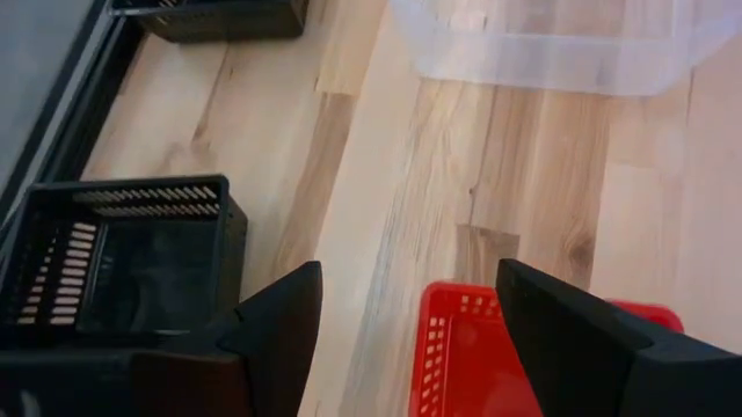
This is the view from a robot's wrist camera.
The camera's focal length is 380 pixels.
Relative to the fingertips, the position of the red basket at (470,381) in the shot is lower.
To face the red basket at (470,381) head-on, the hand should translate 5 centimetres right and 11 centimetres down.
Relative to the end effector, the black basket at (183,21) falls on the left.
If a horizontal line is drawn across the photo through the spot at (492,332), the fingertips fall above it.
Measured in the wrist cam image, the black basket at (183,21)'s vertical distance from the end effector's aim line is 10 centimetres up.
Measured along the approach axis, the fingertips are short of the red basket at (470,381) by 8 centimetres.
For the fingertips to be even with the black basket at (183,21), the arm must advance 23 centimetres.
